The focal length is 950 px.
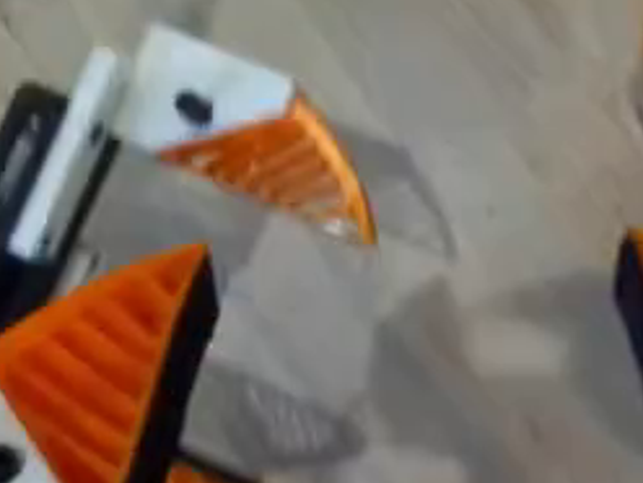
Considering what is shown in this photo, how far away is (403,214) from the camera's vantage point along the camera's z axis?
47.7 cm

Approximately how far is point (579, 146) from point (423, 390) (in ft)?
0.471

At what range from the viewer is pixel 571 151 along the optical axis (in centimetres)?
45.8

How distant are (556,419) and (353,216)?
7.70 inches

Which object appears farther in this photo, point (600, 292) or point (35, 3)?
point (35, 3)

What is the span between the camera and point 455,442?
0.470 metres

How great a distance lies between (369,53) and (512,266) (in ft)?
0.428

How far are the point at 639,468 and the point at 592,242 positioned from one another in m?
0.111

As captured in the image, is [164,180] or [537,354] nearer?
[537,354]

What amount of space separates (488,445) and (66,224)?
9.71 inches

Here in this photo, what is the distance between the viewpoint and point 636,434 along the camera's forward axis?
1.473 ft

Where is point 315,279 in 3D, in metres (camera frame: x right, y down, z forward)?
(-0.003, 0.019, 0.488)

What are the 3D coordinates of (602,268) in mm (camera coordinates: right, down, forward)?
(137, 13, 454)

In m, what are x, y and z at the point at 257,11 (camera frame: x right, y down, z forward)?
(-0.033, -0.120, 0.498)

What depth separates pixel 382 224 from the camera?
480 millimetres

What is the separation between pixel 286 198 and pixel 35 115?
84mm

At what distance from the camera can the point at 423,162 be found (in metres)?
0.475

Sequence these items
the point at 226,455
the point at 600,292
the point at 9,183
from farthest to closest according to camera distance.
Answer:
the point at 226,455 → the point at 600,292 → the point at 9,183

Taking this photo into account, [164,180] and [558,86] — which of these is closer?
[558,86]

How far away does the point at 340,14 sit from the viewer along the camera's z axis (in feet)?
1.599

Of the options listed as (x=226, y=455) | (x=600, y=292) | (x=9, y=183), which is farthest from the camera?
(x=226, y=455)

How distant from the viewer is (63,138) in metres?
0.306

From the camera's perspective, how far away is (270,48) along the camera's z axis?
0.496 m
